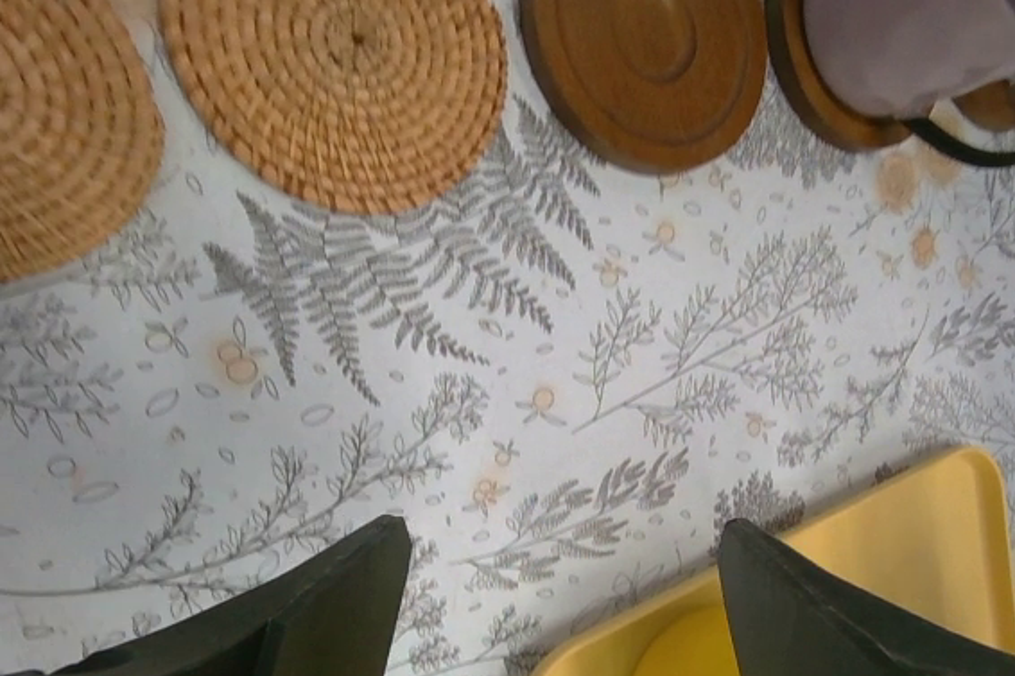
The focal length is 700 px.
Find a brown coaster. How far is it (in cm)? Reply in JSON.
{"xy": [361, 106], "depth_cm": 22.5}
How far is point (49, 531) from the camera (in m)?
0.20
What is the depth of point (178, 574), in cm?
21.6
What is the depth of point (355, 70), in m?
0.22
